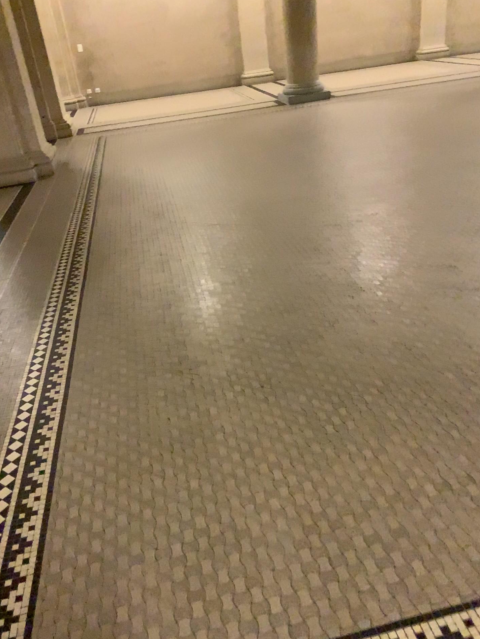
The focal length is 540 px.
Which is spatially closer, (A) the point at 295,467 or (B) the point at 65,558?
(B) the point at 65,558

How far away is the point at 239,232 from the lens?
12.5ft

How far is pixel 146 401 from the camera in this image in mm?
2210

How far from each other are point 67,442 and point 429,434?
1.33 m

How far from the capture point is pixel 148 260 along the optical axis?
11.7 feet

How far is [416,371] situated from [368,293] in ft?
2.35

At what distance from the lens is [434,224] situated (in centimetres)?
353

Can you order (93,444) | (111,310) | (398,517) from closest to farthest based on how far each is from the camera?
(398,517) → (93,444) → (111,310)

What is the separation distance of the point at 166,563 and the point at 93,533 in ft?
0.90

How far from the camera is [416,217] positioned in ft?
12.1

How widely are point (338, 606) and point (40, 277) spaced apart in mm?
2824

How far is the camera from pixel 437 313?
2.56 meters

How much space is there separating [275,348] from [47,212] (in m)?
3.19

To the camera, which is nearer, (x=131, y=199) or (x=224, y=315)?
(x=224, y=315)

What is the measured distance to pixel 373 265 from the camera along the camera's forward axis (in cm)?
310

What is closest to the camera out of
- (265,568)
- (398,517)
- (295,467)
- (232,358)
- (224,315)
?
(265,568)

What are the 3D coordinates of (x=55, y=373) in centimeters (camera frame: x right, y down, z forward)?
(-85, 25, 248)

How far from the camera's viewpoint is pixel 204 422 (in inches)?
81.0

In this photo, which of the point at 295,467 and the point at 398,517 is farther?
the point at 295,467

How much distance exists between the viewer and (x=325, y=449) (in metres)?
1.86

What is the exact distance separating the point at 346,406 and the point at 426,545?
64 cm

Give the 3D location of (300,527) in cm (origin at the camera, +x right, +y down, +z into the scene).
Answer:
(18, 61, 159)

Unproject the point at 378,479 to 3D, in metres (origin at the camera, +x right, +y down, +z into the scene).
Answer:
(0.44, 0.51, 1.72)
